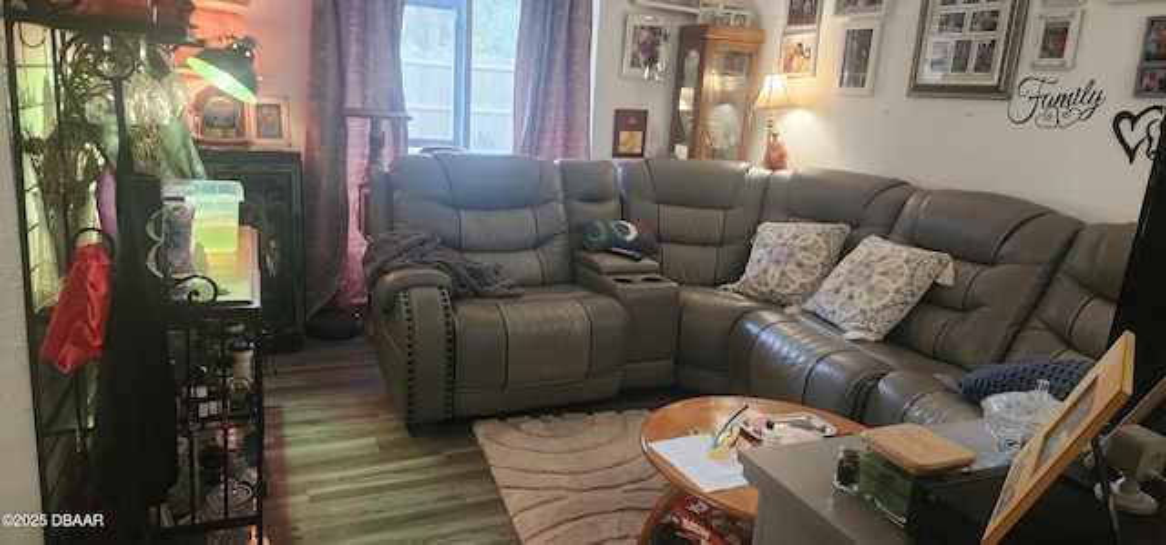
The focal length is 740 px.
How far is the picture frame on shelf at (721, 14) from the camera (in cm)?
437.9
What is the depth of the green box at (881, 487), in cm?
82.0
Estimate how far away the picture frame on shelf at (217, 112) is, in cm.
342.2
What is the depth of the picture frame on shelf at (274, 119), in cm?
368.4
